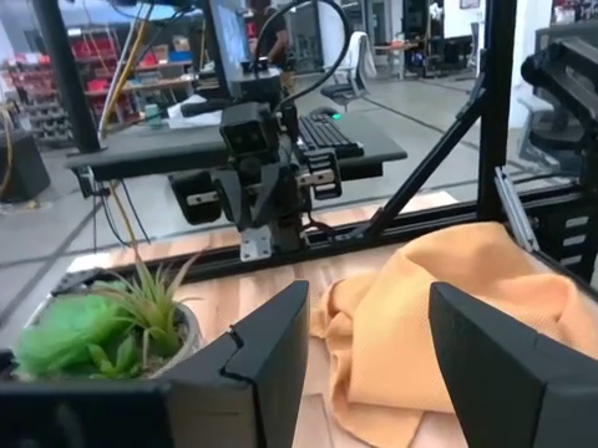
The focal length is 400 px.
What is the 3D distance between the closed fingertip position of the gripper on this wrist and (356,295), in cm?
37.1

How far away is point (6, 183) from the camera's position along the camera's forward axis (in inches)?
159.52

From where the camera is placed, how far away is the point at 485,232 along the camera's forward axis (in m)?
0.536

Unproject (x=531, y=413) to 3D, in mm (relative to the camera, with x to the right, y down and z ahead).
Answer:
(35, 29, 58)

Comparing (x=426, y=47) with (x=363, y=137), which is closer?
(x=363, y=137)

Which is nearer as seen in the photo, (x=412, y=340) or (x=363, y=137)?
(x=412, y=340)

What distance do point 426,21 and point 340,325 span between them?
5.448m

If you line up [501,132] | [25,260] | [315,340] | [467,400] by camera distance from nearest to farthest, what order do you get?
[467,400] → [315,340] → [501,132] → [25,260]

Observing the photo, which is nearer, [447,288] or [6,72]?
[447,288]

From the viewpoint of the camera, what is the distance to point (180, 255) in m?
0.764

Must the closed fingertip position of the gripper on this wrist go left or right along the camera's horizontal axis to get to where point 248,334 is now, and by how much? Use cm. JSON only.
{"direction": "left", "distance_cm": 2.9}

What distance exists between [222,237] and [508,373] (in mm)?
757

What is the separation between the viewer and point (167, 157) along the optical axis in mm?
873

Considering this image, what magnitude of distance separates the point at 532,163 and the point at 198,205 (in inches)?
94.63

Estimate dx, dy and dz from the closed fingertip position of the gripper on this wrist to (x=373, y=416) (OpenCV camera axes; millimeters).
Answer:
(54, 171, 283)

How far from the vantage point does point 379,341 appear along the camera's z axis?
0.402 m

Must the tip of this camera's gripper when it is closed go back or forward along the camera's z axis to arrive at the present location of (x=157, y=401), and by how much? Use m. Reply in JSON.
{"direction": "back", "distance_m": 0.072}

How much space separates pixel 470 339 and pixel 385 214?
2.051ft

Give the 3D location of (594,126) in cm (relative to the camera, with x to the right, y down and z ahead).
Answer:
(55.0, -18.2, 70.0)

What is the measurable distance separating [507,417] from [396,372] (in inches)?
13.67

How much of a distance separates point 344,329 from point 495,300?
188 mm

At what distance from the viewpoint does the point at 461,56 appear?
16.469ft

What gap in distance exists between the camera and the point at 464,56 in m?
5.012

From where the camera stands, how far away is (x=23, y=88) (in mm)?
4392

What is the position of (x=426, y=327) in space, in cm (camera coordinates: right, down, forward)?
(12.8, 10.4, 39.2)

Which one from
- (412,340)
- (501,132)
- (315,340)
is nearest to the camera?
(412,340)

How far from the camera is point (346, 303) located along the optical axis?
0.472 meters
